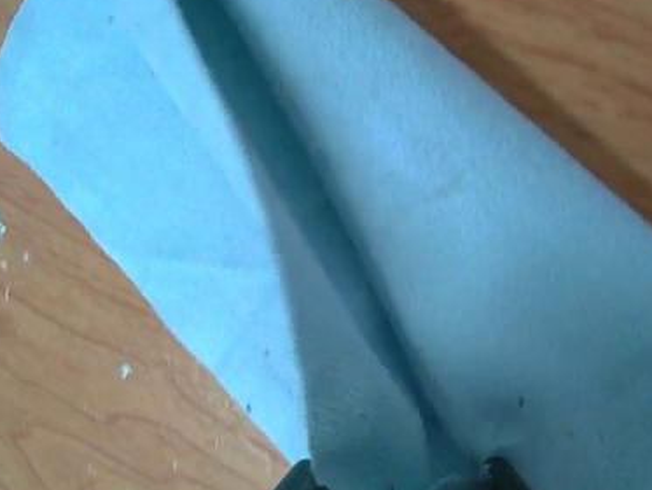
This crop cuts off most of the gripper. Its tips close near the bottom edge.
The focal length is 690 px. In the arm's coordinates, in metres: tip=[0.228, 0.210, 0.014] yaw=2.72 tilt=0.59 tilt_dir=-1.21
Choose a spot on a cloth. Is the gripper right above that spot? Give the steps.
Cloth: at (420, 296)
Where the gripper would land: (401, 483)
Offset right in the picture ≈ 0.002 m
Offset up in the picture ≈ 0.026 m
Picture right, in the arm's axes = (cos(yaw), sin(yaw)) = (cos(2.72), sin(2.72)) = (-0.912, 0.409)
Picture up, in the arm's axes = (-sin(yaw), cos(yaw)) = (-0.409, -0.912)
Move = offset right × picture right + offset up × picture up = 0.002 × (-0.912, 0.409) + 0.026 × (-0.409, -0.912) = (-0.012, -0.023) m
Target = tip + move = (0.228, 0.210) + (-0.012, -0.023) = (0.216, 0.187) m
Length of the move = √((-0.012)² + (-0.023)²) = 0.026 m
Lined up (within 0.02 m)? 0.026 ≥ 0.02, so no
